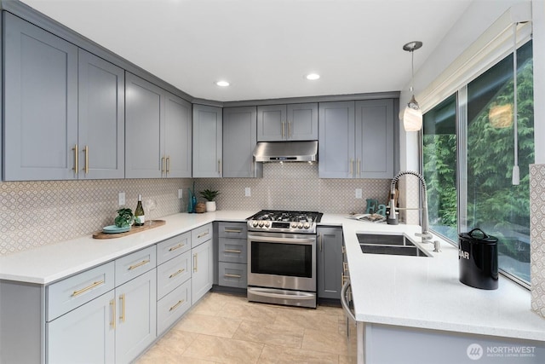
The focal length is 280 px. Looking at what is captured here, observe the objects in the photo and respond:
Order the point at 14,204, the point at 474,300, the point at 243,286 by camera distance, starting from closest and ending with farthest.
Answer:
the point at 474,300, the point at 14,204, the point at 243,286

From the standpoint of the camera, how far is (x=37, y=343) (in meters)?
1.37

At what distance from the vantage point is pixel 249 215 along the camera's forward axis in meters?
3.44

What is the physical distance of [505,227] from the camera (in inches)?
55.6

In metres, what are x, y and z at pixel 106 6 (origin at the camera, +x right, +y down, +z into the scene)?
(-0.91, -0.96, 1.51)

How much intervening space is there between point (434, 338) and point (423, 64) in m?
2.07

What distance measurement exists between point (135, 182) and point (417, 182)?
2.87 m

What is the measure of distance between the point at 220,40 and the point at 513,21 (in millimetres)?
1570

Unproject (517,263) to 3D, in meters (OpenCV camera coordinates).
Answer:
(1.18, 0.39, 1.33)

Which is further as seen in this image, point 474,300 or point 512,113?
point 512,113

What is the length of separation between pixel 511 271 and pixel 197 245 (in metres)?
2.46

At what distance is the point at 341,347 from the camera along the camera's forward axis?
2209 millimetres

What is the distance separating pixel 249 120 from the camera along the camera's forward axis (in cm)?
347

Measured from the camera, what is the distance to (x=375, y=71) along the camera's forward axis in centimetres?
244

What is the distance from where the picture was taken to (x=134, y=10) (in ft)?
5.08

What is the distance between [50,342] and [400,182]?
312 centimetres

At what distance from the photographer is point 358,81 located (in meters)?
2.71

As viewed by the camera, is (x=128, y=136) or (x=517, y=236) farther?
(x=128, y=136)

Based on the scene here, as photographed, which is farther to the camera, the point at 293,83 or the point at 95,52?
the point at 293,83

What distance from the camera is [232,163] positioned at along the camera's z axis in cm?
353

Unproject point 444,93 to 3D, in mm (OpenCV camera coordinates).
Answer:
(1221, -627, 1947)

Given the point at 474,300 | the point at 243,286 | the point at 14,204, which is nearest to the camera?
the point at 474,300

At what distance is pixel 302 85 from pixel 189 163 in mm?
1582
